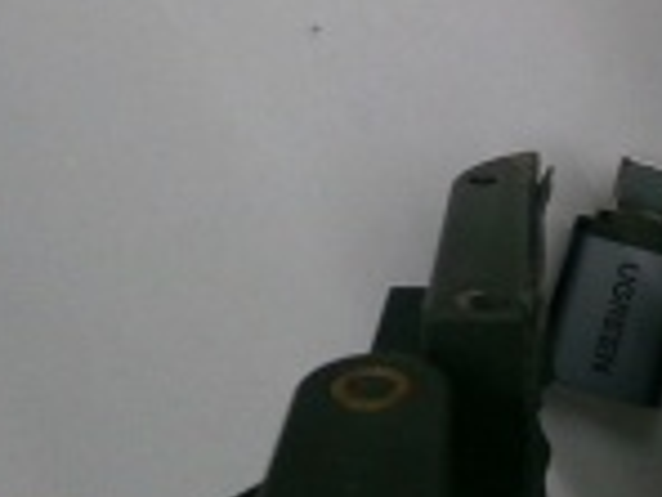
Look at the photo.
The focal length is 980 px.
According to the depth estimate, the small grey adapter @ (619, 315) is 0.099 m from the camera.
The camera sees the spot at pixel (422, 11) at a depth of 0.120 m.
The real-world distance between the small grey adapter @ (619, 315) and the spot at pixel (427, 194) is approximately 0.029 m.
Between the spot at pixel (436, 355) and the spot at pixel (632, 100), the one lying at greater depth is the spot at pixel (632, 100).
